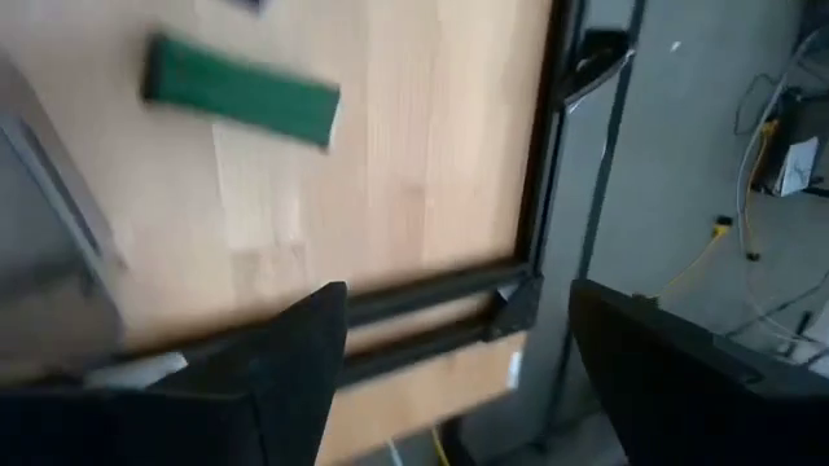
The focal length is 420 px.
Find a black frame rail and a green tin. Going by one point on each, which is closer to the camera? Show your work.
Black frame rail: pixel (428, 304), depth ~ 34.3 cm
Green tin: pixel (240, 89), depth ~ 18.0 cm
Comparison: 18.0 < 34.3
Answer: green tin
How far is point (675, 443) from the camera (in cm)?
6.7
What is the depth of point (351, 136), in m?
0.273
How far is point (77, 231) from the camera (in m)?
0.216
